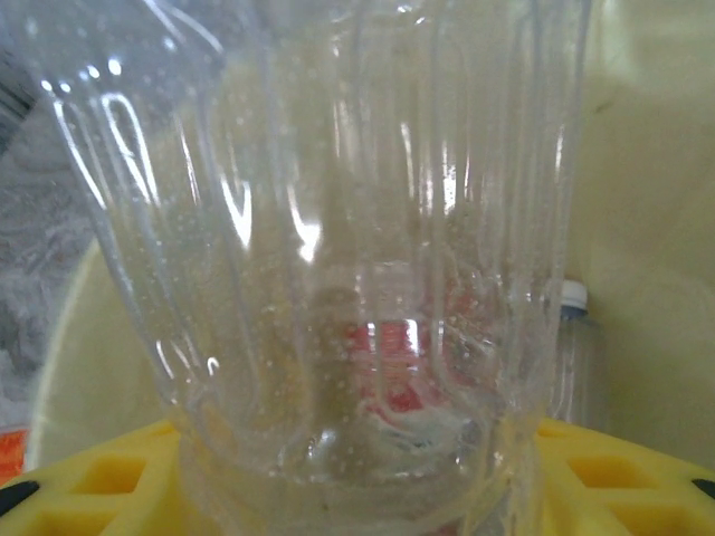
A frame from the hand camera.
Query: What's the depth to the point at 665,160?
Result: 175 mm
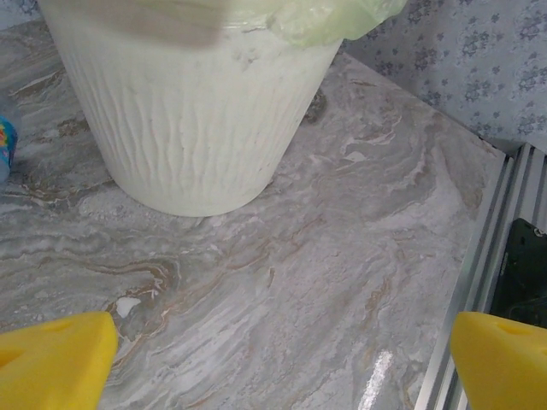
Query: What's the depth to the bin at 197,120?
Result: 244 mm
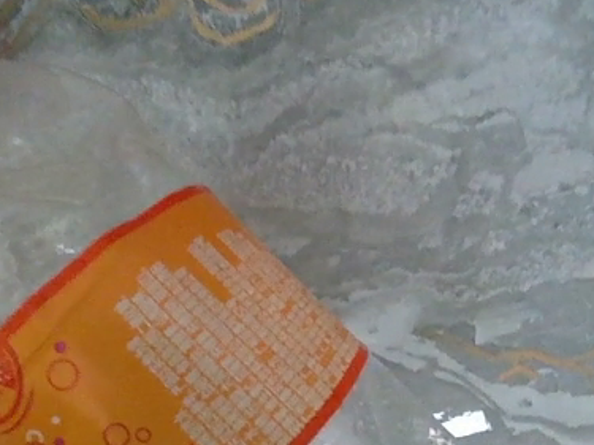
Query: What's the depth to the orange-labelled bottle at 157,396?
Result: 81 mm
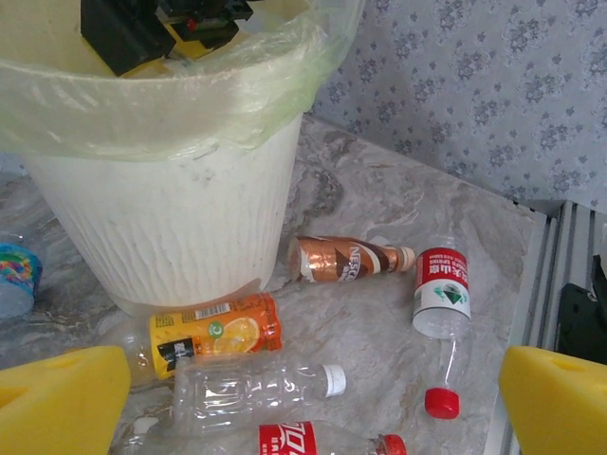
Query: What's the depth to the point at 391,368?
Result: 413 mm
